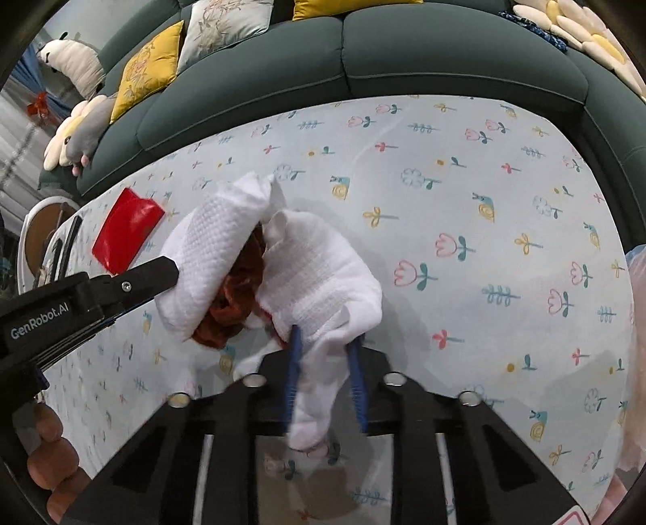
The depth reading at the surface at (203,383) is 14.3 centimeters.
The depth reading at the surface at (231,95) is 48.8 centimeters.
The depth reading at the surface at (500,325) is 10.8 centimeters.
